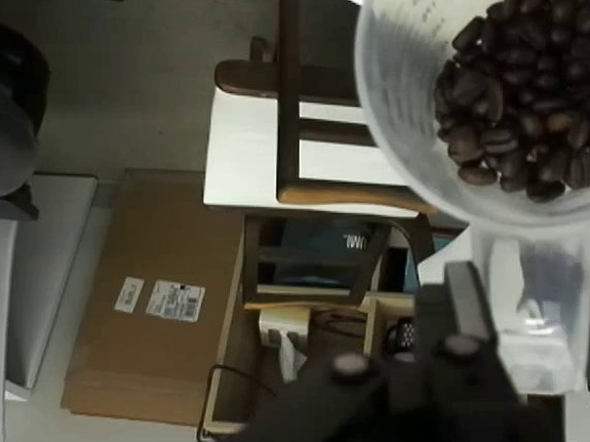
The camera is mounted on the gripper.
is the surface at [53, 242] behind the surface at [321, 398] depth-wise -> yes
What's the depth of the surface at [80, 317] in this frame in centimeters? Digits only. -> 217
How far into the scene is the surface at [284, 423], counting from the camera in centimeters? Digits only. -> 11
